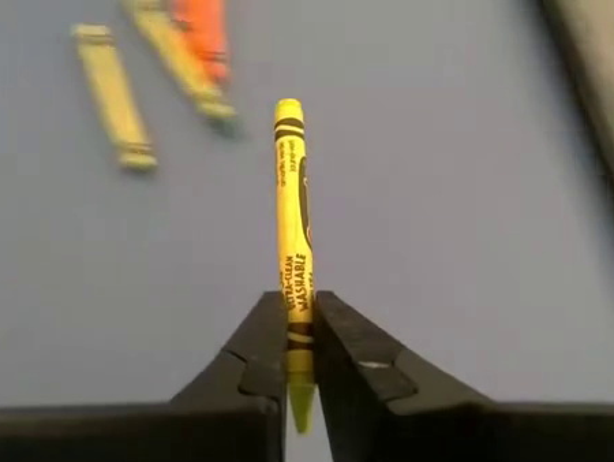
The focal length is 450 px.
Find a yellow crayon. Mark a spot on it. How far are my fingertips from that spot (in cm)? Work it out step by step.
Where the fingertips would meet: pixel (298, 322), depth ≈ 10.9 cm
Yellow crayon: pixel (104, 70), depth ≈ 21.5 cm
Ahead = object depth − fingertip depth = 21.5 − 10.9 = 10.6 cm
Right of the fingertips ≈ -8.4 cm
Down from the fingertips ≈ -10.4 cm
Distance = √(ahead² + right² + down²) = √(10.6² + (-8.4)² + (-10.4)²) = 17.1 cm
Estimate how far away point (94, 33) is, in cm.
22.2
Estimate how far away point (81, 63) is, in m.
0.22
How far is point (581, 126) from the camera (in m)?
0.32
